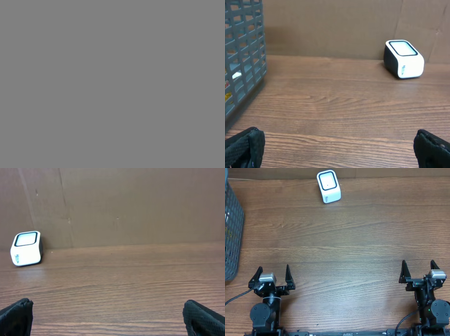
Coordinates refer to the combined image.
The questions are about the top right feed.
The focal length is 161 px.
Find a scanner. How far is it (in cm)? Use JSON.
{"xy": [403, 59], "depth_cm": 46.7}
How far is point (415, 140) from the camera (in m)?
0.095
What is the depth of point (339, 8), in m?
0.544
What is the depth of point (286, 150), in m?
0.271
